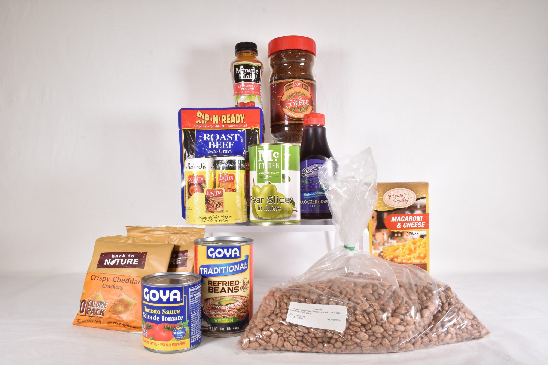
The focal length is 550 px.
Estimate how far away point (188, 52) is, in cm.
93.1
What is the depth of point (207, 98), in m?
0.930
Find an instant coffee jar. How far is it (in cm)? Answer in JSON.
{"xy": [291, 86], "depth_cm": 83.6}
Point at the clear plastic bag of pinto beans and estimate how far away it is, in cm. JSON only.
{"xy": [357, 288], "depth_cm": 63.2}
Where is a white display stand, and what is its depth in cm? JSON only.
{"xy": [280, 229], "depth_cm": 71.0}
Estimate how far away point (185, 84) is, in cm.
93.0
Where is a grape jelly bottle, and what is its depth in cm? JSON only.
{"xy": [312, 167], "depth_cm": 76.6}
